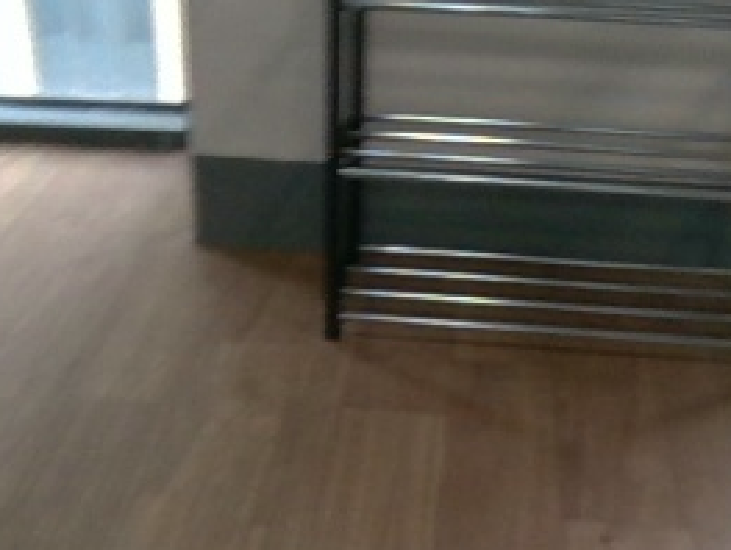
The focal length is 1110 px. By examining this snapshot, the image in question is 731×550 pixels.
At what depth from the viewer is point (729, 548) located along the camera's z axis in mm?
862

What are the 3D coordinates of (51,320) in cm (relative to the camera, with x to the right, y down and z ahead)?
(-33.6, 5.1, 119.4)

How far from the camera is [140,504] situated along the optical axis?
89.6 centimetres

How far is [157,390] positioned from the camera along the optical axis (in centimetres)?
103.6

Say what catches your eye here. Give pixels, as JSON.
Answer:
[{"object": "rack", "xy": [593, 37]}]

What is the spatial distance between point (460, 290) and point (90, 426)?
17.76 inches

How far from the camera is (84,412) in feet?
3.321

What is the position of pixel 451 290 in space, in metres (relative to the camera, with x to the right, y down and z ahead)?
(0.096, 0.019, 1.245)

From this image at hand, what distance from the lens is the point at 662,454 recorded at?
37.78 inches

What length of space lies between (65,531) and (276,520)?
0.170m

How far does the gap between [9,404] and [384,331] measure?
1.211ft

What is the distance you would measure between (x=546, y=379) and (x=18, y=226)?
2.355ft

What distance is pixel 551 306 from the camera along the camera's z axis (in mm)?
1171

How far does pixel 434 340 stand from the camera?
3.632 feet

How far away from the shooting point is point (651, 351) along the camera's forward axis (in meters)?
1.078
